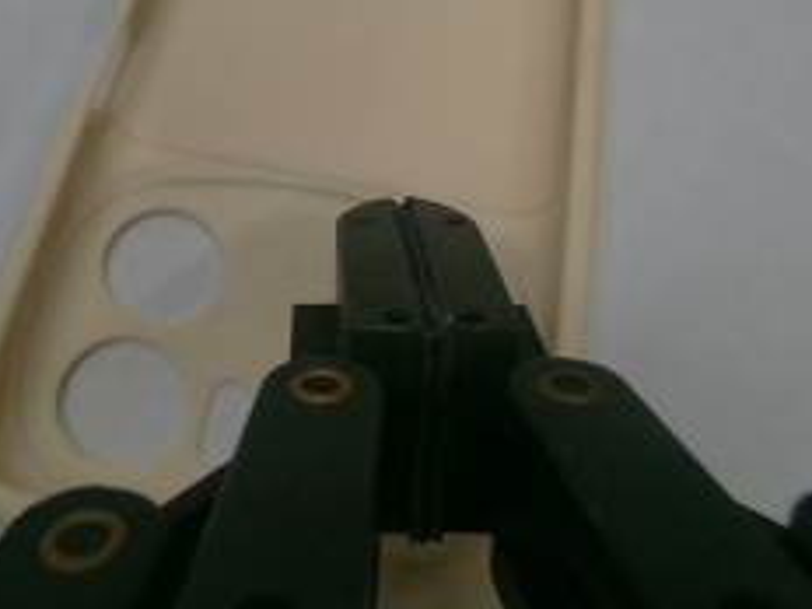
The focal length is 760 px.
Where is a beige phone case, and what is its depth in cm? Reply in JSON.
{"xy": [351, 64], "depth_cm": 13.1}
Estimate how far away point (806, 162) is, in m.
0.125
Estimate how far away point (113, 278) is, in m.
0.115
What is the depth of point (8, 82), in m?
0.129
